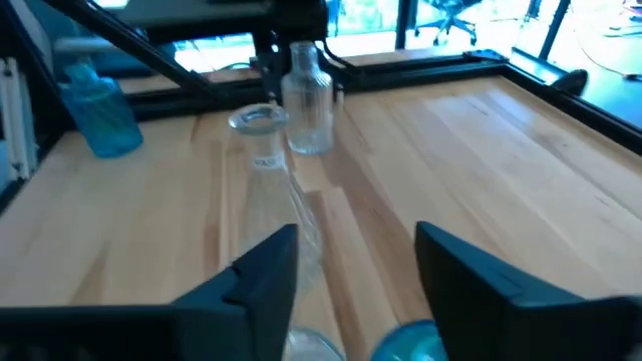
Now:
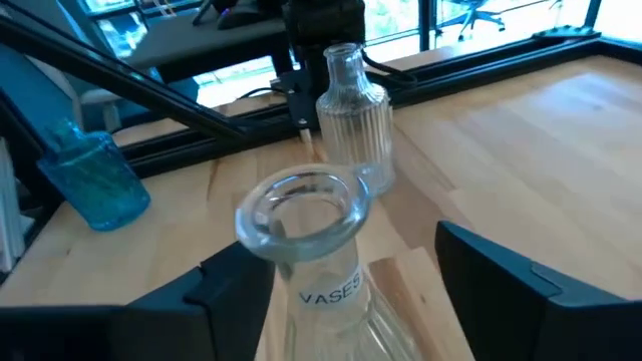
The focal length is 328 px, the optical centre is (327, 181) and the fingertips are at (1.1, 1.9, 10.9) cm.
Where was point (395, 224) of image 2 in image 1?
[327, 172]
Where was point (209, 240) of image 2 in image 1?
[191, 172]
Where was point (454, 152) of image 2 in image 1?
[380, 131]
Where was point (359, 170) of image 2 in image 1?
[308, 135]
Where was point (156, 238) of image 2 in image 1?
[148, 168]
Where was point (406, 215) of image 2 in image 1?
[336, 167]
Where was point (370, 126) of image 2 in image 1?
[318, 103]
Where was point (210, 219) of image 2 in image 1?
[192, 157]
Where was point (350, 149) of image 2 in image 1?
[302, 118]
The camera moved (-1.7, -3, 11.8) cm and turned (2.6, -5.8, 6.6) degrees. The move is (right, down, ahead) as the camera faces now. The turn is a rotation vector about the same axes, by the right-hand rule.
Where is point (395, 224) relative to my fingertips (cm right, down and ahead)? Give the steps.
Same point in image 1: (327, 172)
Lens distortion: small
With the camera's turn undone = (327, 172) rotated by (-2.6, 5.8, -6.6) degrees = (360, 185)
Shift in y = 185 − 224 = -39 px
Pixels from centre = 185 − 181 = 4 px
Depth = (focal length × move down − pixels from centre × move ahead) ÷ shift = (328 × (-3) − 4 × 11.8) ÷ (-39) = (-984 − 47.2) ÷ (-39) = -1031.2 ÷ (-39) = 26.4 cm
Right of the camera = (x − centre x) × depth ÷ focal length = (395 − 327) × 26.4 ÷ 328 = 5.5 cm
Down from the camera = (y − centre y) × depth ÷ focal length = (224 − 181) × 26.4 ÷ 328 = 3.5 cm
Offset = (right, down, depth) − fingertips = (5.5, 3.5, 26.4) − (1.1, 1.9, 10.9) = (4.4, 1.6, 15.5) cm
Between the fingers? no
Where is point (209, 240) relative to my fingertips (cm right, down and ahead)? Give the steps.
Same point in image 1: (191, 172)
Lens distortion: small
With the camera's turn undone = (191, 172) rotated by (-2.6, 5.8, -6.6) degrees = (229, 200)
Shift in y = 200 − 240 = -40 px
Pixels from centre = 200 − 181 = 19 px
Depth = (focal length × move down − pixels from centre × move ahead) ÷ shift = (328 × (-3) − 19 × 11.8) ÷ (-40) = (-984 − 224.2) ÷ (-40) = -1208.2 ÷ (-40) = 30.2 cm
Right of the camera ≈ -11.0 cm
Down from the camera ≈ 5.5 cm
Offset = (right, down, depth) − fingertips = (-11.0, 5.5, 30.2) − (1.1, 1.9, 10.9) = (-12.1, 3.6, 19.3) cm
Between the fingers? no
